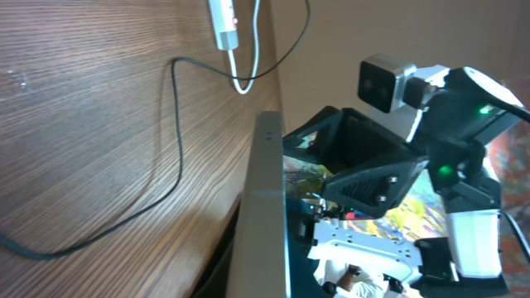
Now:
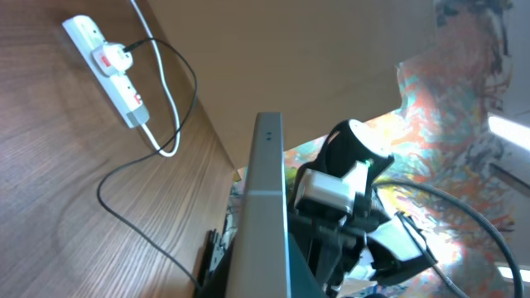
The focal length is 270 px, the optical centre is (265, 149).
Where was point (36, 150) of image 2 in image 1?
[143, 27]
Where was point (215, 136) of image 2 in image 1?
[279, 95]
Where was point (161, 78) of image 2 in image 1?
[254, 14]
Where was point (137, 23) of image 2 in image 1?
out of view
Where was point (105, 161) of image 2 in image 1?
[192, 69]
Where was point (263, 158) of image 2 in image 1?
moved
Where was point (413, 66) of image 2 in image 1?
hidden
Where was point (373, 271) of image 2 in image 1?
[415, 279]
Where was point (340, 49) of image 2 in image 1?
[446, 45]
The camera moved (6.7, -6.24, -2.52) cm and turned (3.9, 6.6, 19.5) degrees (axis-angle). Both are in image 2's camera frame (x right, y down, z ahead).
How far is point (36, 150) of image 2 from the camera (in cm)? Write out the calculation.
In image 1: (143, 27)
Lens distortion: small
Without the rotation = (143, 27) rotated by (-3.9, -6.6, -19.5) degrees = (74, 95)
Disparity in y = 95 - 150 = -55 px
Pixels from centre = 95 - 149 = -54 px
Depth = (focal length · move down - pixels from centre · move ahead) / disparity = (270 · (-6.24) - (-54) · (-2.52)) / (-55) = (-1684.8 - 136.08) / (-55) = -1820.88 / (-55) = 33.1 cm
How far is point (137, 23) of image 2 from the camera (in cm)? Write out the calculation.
In image 1: out of view, so can't triangulate
Depth ≈ 67.9 cm
